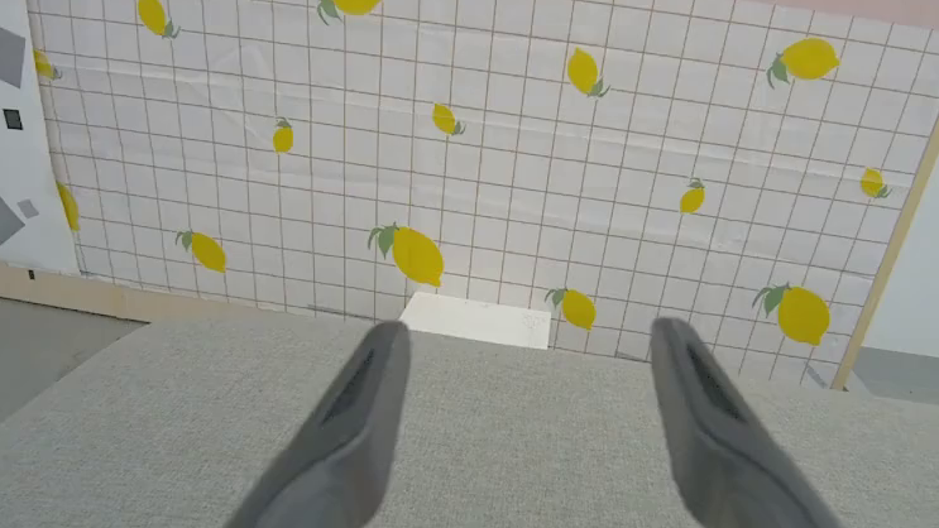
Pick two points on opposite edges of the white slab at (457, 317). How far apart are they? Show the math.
Actual size ~ 21.4 cm
Opposite edges: (406, 309), (548, 331)
Size in the image = sqrt((548 - 406)**2 + (331 - 309)**2) = 144 px
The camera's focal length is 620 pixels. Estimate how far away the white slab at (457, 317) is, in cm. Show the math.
Distance = focal length * actual size / size in the image = 620 * 21.4 / 144 = 92.1 cm
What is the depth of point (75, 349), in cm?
99.1
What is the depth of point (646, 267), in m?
0.918
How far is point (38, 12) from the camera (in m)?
0.851
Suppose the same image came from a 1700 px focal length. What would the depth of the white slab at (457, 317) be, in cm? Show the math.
Distance = focal length * actual size / size in the image = 1700 * 21.4 / 144 = 252.6 cm
